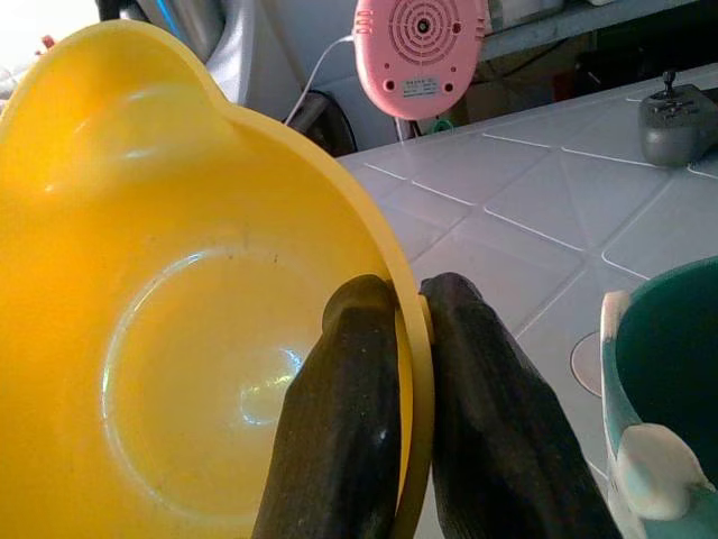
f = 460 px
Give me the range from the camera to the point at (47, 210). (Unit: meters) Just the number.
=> 0.125
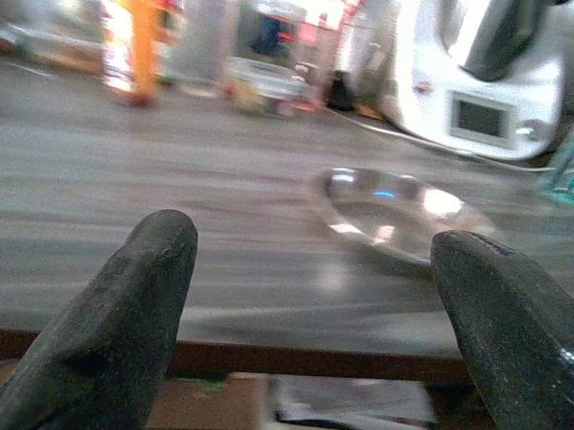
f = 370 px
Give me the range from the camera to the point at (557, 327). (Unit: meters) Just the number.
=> 0.060
